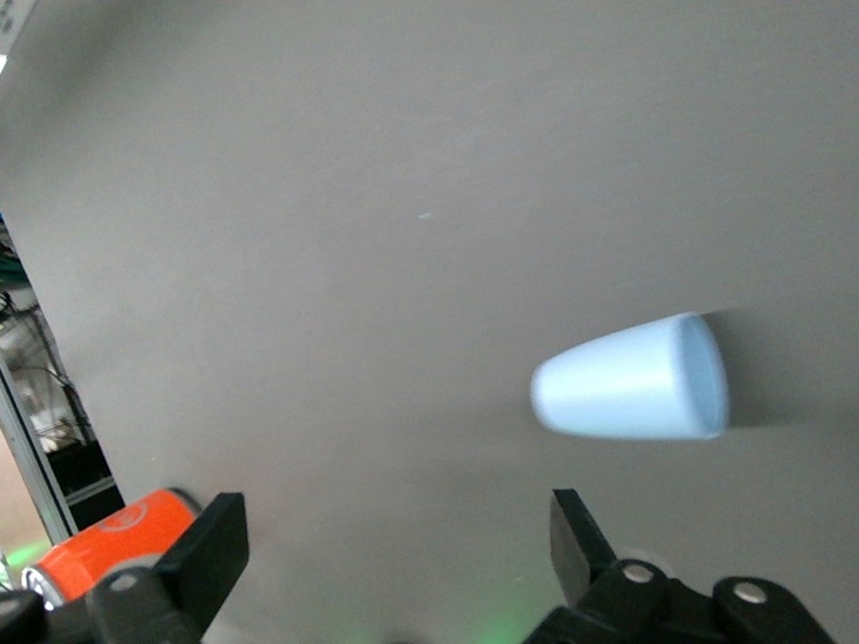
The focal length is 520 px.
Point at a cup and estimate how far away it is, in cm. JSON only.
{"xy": [632, 380], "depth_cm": 31.1}
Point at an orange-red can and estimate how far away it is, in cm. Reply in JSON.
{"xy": [106, 545], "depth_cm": 74.3}
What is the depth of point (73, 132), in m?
0.740
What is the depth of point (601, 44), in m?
0.335
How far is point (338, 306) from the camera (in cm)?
53.3
